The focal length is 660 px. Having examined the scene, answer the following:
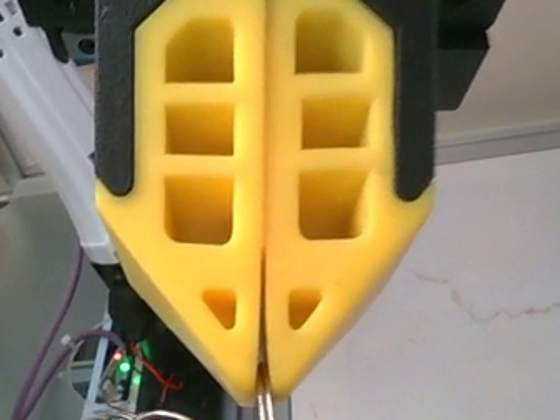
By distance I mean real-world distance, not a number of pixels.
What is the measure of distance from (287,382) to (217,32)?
0.175ft

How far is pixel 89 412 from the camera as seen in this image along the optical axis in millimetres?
524

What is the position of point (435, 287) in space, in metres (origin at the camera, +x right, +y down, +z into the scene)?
(0.131, 0.066, 0.572)

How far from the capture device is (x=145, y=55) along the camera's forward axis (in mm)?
97

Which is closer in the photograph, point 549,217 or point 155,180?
point 155,180

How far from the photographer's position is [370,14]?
0.100m

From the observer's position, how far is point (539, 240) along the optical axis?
1.948ft

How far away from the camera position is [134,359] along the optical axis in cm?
53.2

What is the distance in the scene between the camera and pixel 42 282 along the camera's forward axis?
0.648 metres

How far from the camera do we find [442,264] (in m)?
0.590

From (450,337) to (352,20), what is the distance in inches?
18.38

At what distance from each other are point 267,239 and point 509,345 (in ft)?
1.534

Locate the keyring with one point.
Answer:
(265, 417)

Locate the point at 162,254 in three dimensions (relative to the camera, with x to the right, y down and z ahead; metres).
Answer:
(-0.017, 0.006, 0.094)

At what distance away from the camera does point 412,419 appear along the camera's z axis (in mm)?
482

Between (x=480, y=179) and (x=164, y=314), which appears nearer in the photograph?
(x=164, y=314)

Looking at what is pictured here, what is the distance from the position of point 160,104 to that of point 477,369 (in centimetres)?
46.2

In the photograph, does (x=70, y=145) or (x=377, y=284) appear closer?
(x=377, y=284)
